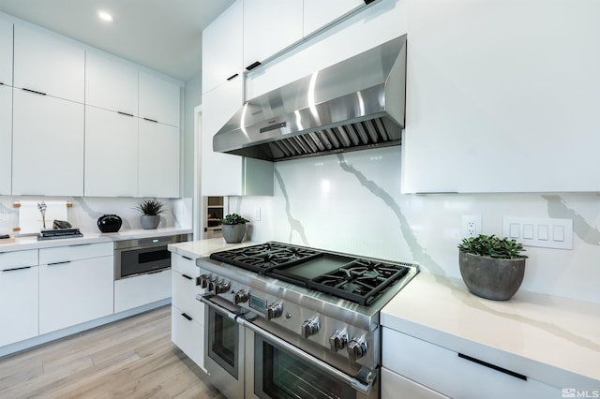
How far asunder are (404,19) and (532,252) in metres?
1.17

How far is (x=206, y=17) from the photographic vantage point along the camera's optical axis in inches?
83.8

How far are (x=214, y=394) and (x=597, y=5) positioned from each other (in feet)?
8.47

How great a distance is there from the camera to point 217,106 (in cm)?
198

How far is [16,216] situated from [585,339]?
4006mm

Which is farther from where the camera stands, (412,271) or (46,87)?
(46,87)

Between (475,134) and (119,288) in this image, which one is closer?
(475,134)

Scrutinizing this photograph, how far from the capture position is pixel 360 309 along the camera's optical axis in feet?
2.64

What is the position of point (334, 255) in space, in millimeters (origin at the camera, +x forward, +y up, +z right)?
(1487, -359, 220)

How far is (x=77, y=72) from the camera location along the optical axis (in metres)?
2.50

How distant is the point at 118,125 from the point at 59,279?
1757 mm

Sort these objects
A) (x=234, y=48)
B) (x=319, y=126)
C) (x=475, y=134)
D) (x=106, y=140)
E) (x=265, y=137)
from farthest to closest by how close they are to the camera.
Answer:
(x=106, y=140)
(x=234, y=48)
(x=265, y=137)
(x=319, y=126)
(x=475, y=134)

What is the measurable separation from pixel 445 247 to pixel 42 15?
3.81m

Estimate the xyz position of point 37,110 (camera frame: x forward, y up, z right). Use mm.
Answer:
(2273, 882, -2580)

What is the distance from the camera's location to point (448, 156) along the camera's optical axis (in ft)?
3.01

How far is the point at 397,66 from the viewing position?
3.19 ft

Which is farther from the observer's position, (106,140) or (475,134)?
(106,140)

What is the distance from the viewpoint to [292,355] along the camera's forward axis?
40.9 inches

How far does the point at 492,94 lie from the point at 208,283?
1.64 m

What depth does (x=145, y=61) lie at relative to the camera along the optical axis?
9.45ft

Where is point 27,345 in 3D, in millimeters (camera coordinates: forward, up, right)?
(2043, -1290, -2410)

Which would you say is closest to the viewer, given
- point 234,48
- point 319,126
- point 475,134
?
point 475,134

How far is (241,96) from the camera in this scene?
1.77 m
